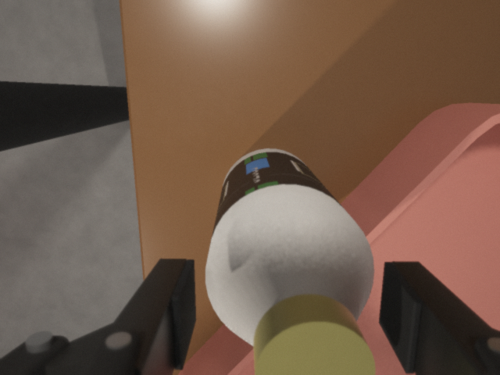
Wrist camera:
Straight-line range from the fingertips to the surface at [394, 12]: 8 inches.
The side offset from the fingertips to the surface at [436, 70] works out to 4 inches to the right.
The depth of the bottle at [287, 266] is 5 inches.
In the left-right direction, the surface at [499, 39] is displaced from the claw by 6 inches to the right.
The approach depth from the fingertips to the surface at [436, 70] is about 6 inches.
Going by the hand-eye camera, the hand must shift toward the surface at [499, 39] up.
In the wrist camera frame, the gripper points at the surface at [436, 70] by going up.
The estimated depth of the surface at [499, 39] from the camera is 9 inches.
